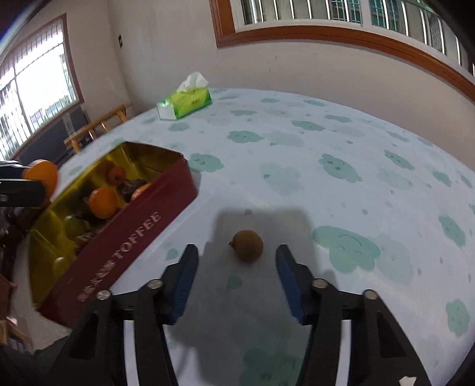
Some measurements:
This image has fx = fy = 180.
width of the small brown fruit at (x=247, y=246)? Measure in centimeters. 2.3 cm.
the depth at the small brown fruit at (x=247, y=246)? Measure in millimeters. 132 mm.
